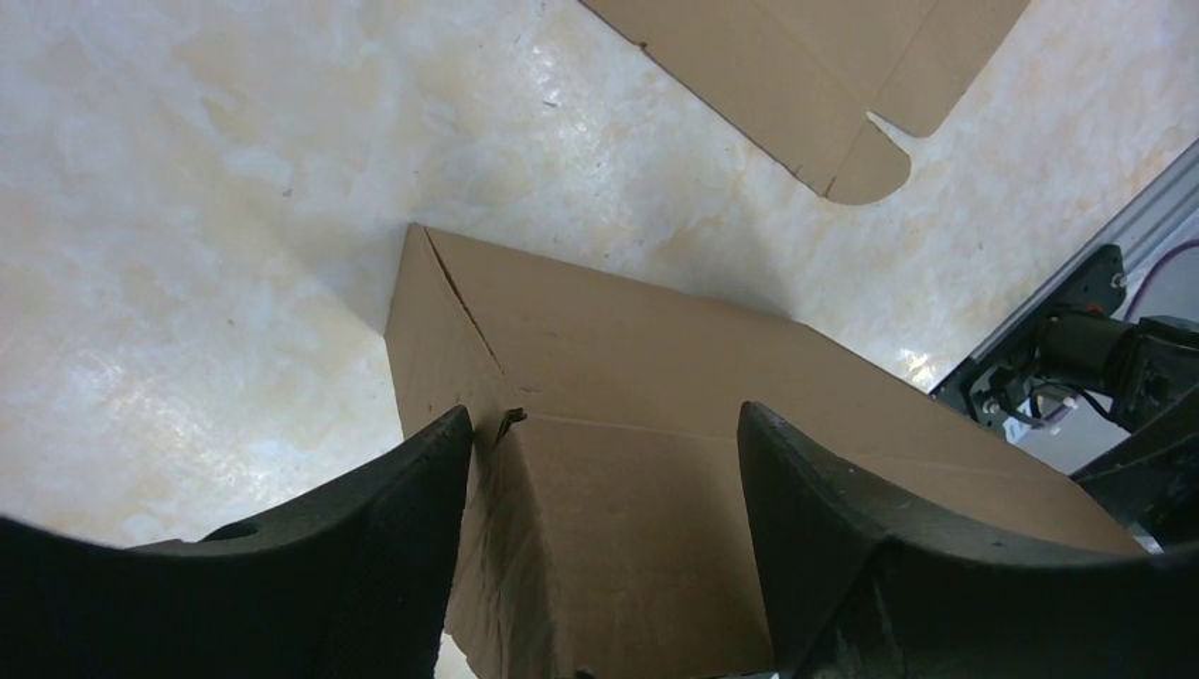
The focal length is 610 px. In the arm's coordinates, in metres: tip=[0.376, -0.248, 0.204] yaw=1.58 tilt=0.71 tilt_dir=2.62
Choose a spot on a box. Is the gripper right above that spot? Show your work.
Box: at (601, 368)
Where the gripper would land: (586, 398)
Error right in the picture ≈ 0.016 m
Error up in the picture ≈ -0.001 m
Picture right, in the arm's axes = (cos(yaw), sin(yaw)) = (cos(1.58), sin(1.58)) = (-0.009, 1.000)
Picture up, in the arm's axes = (-sin(yaw), cos(yaw)) = (-1.000, -0.009)
Move = error right × picture right + error up × picture up = 0.016 × (-0.009, 1.000) + (-0.001) × (-1.000, -0.009) = (0.001, 0.016) m
Goal = tip + move = (0.376, -0.248) + (0.001, 0.016) = (0.377, -0.232) m
Distance to move = √(0.001² + 0.016²) = 0.016 m
Lined up (within 0.02 m)? 0.016 < 0.02, so yes
